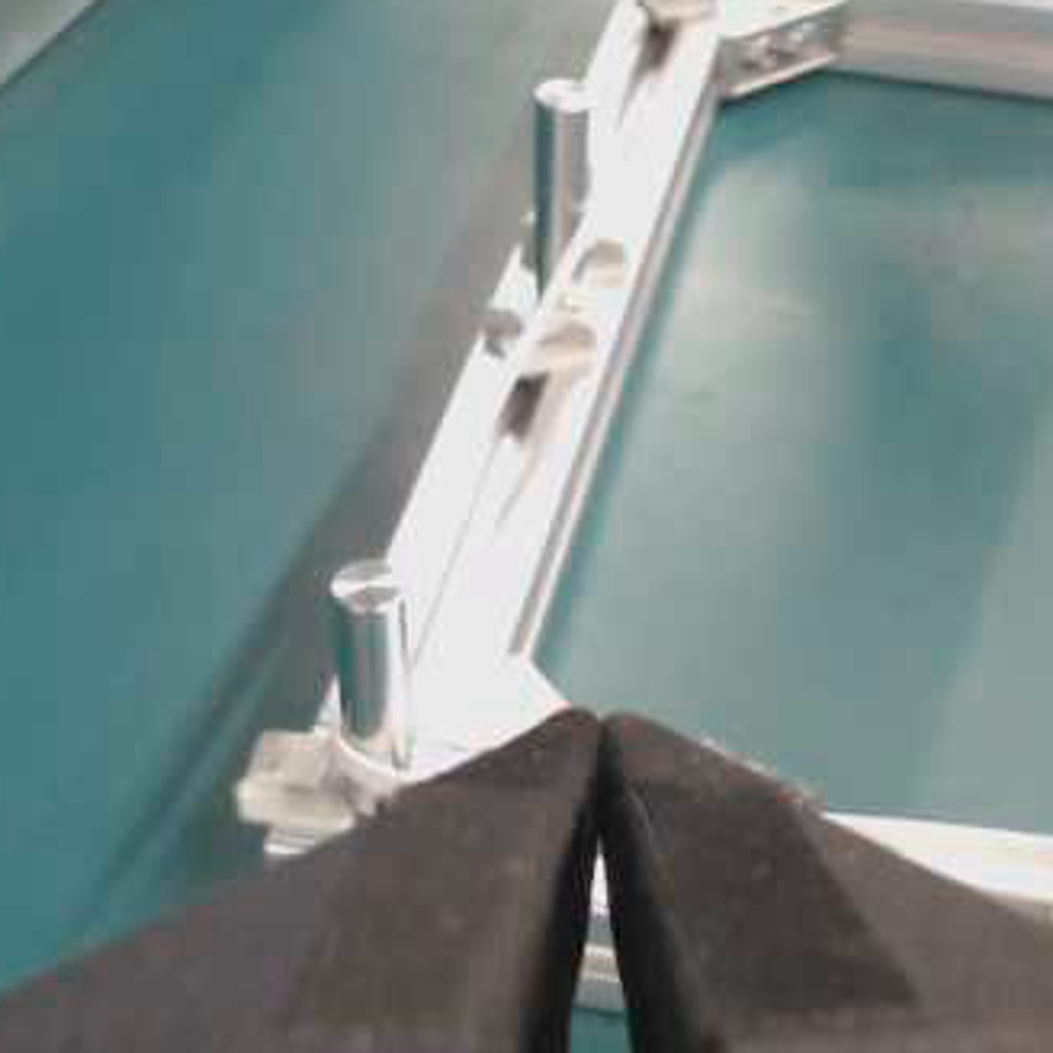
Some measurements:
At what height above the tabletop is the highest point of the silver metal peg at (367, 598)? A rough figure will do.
It reaches 8 cm.
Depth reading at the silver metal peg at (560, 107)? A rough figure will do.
Looks like 42 cm.
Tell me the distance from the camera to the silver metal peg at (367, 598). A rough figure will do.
Somewhere near 32 cm.
